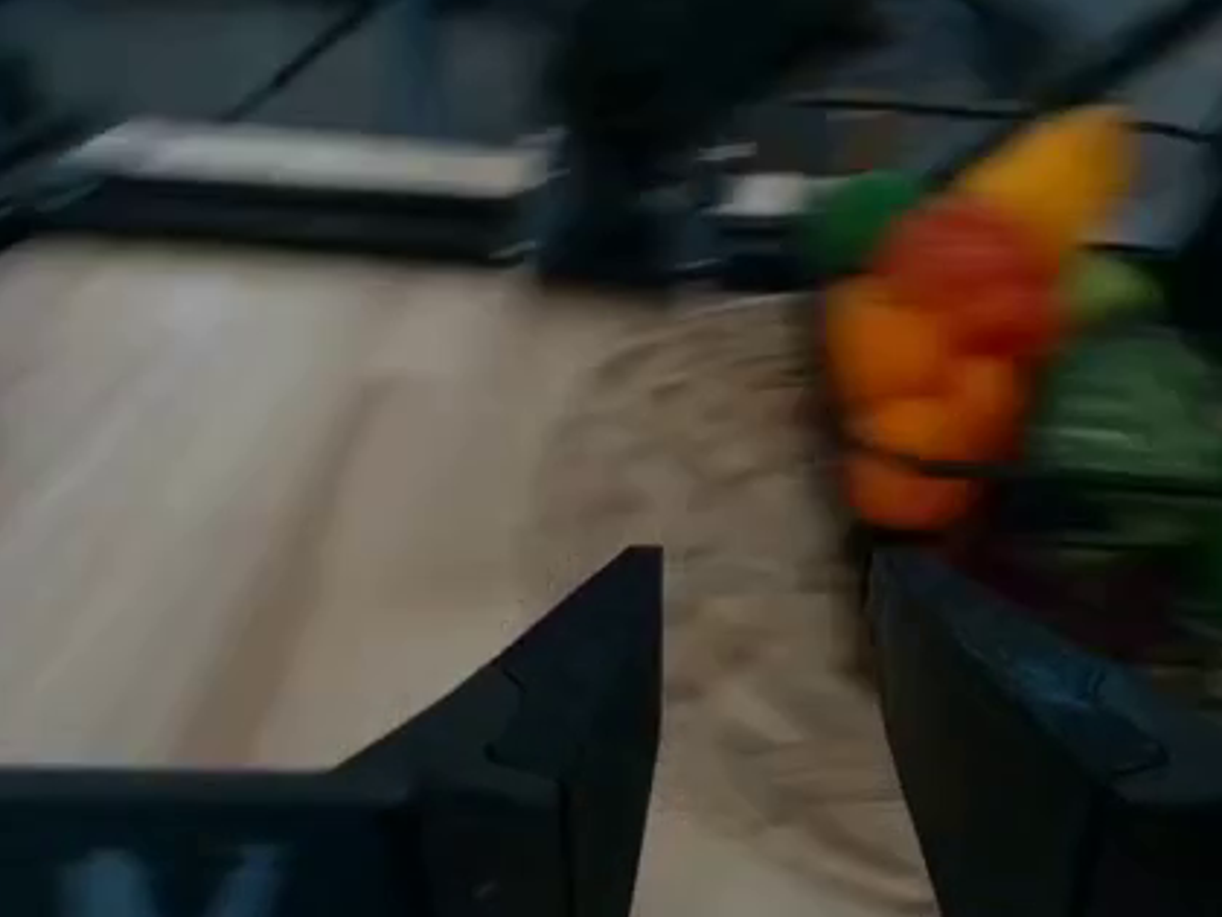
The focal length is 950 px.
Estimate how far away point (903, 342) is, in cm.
32.3
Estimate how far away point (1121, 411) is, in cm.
25.6
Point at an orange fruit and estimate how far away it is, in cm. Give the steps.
Pixel: (891, 350)
Endpoints: (826, 350), (940, 326)
Size in the image = √((940 - 826)² + (350 - 326)²) = 116 px
Actual size ≈ 4.3 cm
Depth = focal length × actual size / size in the image = 950 × 4.3 / 116 = 35.2 cm
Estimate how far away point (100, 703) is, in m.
0.323
